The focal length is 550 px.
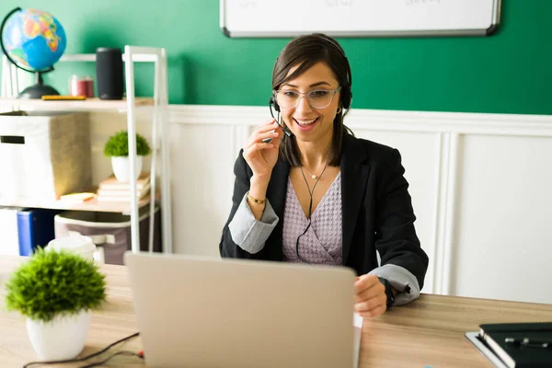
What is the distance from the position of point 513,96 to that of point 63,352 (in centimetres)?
196

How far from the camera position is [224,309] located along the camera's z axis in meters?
0.75

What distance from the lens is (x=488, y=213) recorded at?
2297 millimetres

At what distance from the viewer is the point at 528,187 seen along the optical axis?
2.25m

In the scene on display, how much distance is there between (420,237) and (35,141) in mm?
1689

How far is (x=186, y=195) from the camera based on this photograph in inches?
102

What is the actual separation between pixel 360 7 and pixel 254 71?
1.71 feet

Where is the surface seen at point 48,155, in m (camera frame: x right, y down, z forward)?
(-0.96, -0.12, 2.31)

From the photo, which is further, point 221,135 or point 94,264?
point 221,135

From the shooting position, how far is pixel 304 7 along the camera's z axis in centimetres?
232

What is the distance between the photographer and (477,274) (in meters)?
2.34

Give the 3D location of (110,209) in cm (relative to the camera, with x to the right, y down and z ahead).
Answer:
(-68, 10, 227)

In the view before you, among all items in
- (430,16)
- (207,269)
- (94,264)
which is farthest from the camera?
(430,16)

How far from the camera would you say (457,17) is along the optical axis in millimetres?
2182

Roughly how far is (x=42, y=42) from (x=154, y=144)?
24.1 inches

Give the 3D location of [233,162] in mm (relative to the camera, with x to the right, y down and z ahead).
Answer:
(-195, -99, 2504)

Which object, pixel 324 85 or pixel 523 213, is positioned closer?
pixel 324 85

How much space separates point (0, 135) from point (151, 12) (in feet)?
2.79

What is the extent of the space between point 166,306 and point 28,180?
1838 mm

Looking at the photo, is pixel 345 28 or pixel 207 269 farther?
pixel 345 28

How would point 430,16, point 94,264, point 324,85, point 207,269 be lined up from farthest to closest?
1. point 430,16
2. point 324,85
3. point 94,264
4. point 207,269

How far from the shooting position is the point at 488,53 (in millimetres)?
2201

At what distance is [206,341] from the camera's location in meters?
0.78
